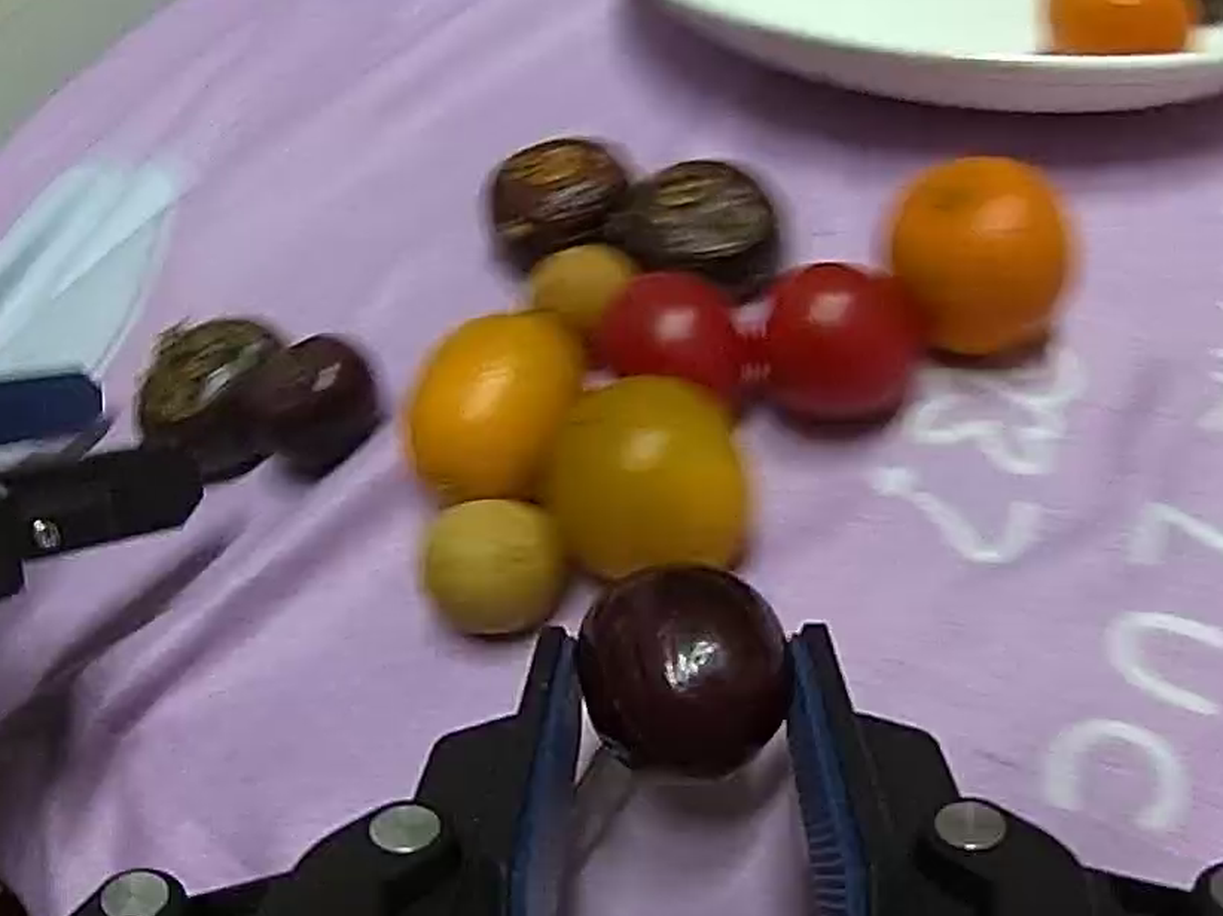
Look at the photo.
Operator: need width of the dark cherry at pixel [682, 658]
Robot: 26 mm
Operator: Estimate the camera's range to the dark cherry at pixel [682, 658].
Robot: 108 mm
